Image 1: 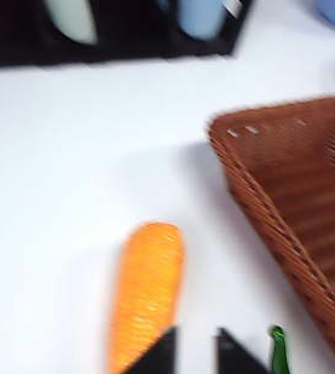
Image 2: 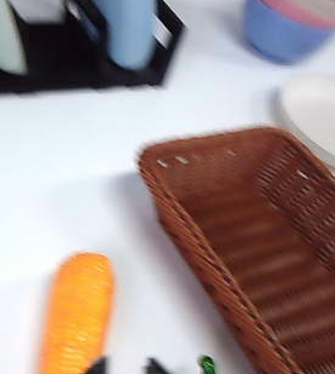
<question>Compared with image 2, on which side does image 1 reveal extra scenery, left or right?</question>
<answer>Left</answer>
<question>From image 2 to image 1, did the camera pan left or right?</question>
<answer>Left</answer>
